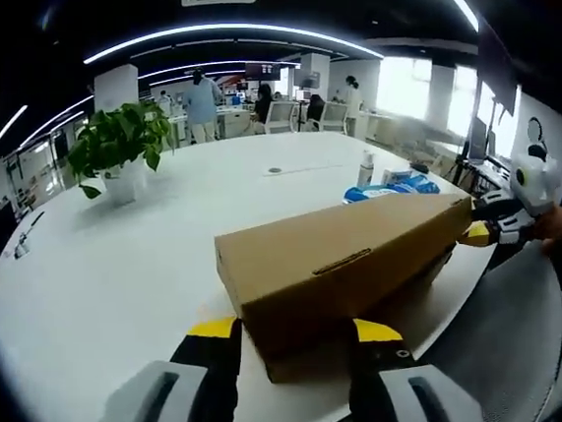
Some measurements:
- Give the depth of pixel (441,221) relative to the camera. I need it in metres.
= 0.15
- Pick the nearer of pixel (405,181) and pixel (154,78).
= pixel (405,181)
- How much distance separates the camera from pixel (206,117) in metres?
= 2.45
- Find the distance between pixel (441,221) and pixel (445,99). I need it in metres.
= 4.94
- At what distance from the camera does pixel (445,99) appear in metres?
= 2.89
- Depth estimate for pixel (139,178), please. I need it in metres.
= 0.50
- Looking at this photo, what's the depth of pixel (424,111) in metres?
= 3.44
